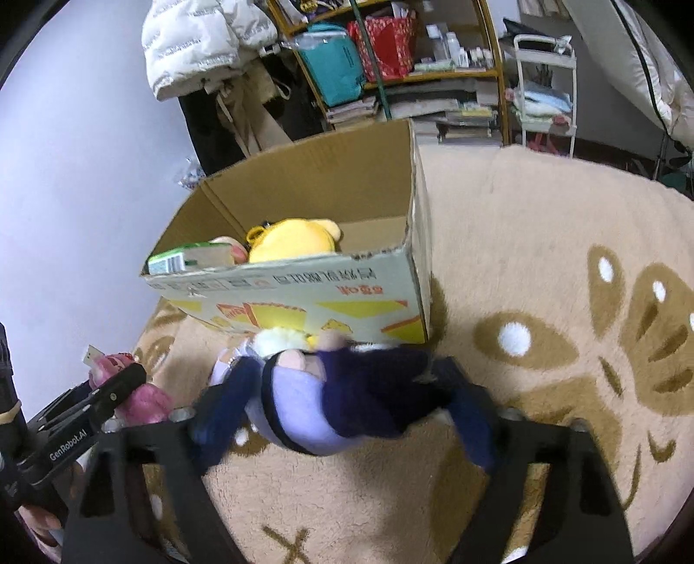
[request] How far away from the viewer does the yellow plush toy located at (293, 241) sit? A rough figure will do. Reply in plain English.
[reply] The yellow plush toy located at (293, 241) lies at roughly 24 cm from the camera.
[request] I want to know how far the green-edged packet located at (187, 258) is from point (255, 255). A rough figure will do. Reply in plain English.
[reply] The Euclidean distance from the green-edged packet located at (187, 258) to point (255, 255) measures 8 cm.
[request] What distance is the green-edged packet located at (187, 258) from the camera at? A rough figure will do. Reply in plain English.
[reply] The range from the camera to the green-edged packet located at (187, 258) is 18 cm.
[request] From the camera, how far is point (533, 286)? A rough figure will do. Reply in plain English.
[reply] From the viewpoint of this photo, point (533, 286) is 19 cm away.
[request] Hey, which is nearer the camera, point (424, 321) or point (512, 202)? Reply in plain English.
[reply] Of point (424, 321) and point (512, 202), the one in front from the camera's view is point (424, 321).
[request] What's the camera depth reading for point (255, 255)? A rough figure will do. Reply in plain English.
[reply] The depth at point (255, 255) is 24 cm.
